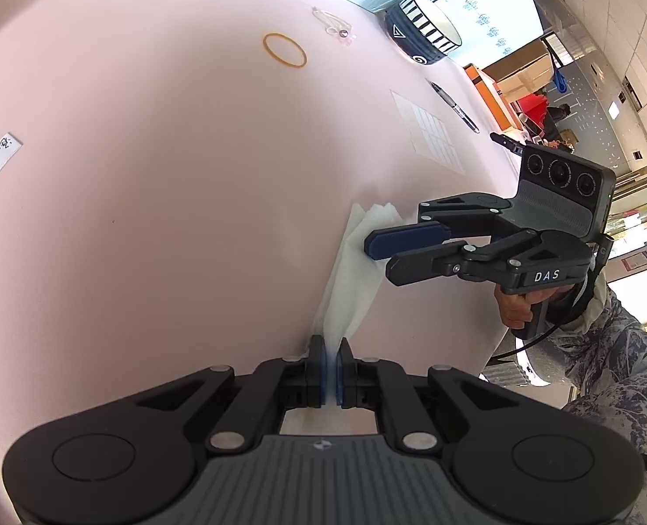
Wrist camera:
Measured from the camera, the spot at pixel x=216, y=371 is 9.7 centimetres away.
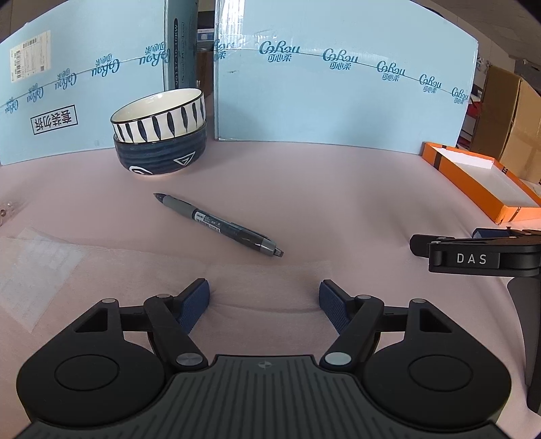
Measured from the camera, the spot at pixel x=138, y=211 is 22.2 centimetres away.
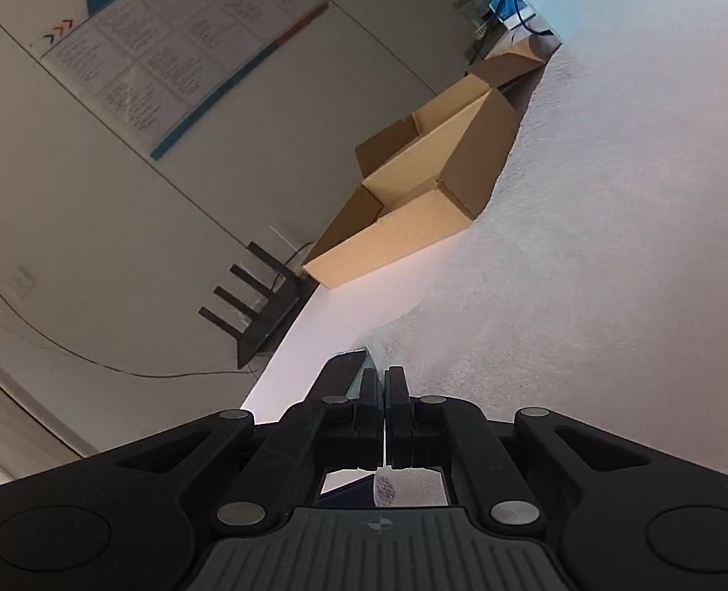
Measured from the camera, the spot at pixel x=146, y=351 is 142.7 centimetres away.
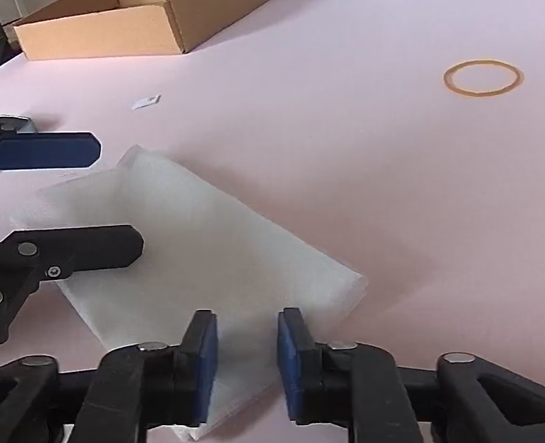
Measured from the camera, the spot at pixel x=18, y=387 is 7.7 centimetres away.
